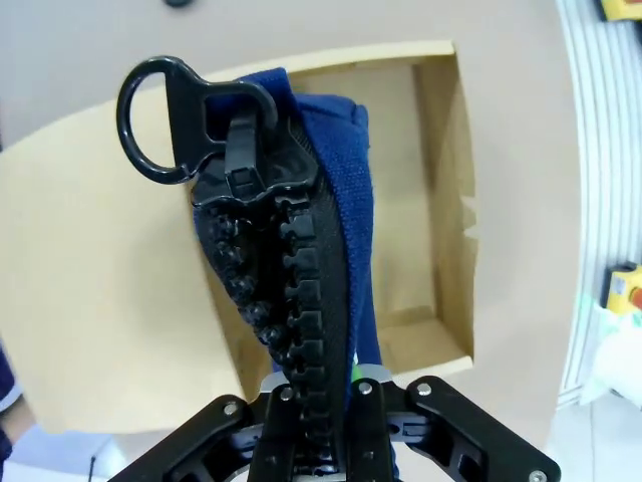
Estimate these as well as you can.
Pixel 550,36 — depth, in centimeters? around 27.4 centimeters
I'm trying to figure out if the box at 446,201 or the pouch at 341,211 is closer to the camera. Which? the pouch
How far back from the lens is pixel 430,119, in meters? around 0.278 meters
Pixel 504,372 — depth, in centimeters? around 37.5 centimeters
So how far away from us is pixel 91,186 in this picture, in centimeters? around 20.3 centimeters
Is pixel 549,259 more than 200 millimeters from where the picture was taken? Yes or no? yes
